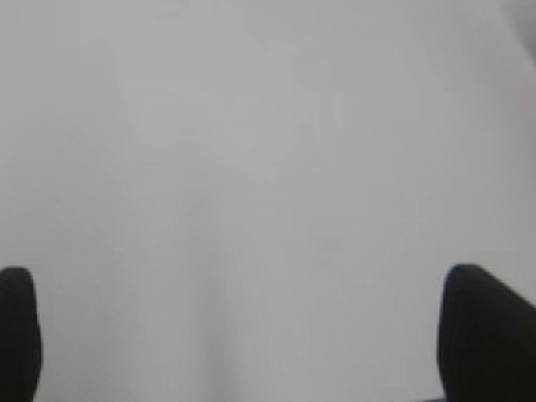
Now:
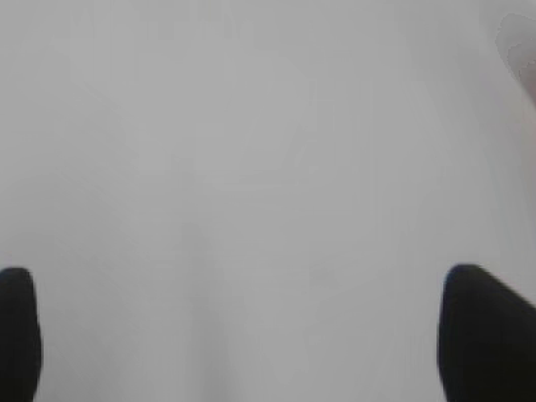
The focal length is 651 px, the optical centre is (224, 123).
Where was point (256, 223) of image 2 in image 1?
[259, 200]
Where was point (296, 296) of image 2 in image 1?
[299, 275]
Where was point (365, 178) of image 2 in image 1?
[370, 155]
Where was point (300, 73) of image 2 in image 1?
[305, 46]
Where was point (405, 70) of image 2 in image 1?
[413, 43]
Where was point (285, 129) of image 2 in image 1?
[290, 104]
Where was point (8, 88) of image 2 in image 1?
[6, 59]
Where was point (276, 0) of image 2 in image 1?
out of view
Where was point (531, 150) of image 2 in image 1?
out of view
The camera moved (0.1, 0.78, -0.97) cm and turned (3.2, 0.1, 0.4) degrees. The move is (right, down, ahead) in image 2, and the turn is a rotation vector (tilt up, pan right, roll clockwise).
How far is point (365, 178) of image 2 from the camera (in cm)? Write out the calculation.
In image 1: (370, 155)
Lens distortion: small
Corrected for the turn = (370, 155) rotated by (-3.2, -0.1, -0.4) degrees = (370, 191)
Shift in y = 191 − 178 = 13 px
Pixels from centre = 191 − 123 = 68 px
Depth = (focal length × move down − pixels from centre × move ahead) ÷ shift = (651 × 0.78 − 68 × (-0.97)) ÷ 13 = (507.78 − (-65.96)) ÷ 13 = 573.74 ÷ 13 = 44.1 cm
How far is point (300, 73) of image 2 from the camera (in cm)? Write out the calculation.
In image 1: (305, 46)
Lens distortion: small
Corrected for the turn = (305, 46) rotated by (-3.2, -0.1, -0.4) degrees = (303, 82)
Shift in y = 82 − 73 = 9 px, too small to triangulate
Estimated depth ≈ 51.9 cm
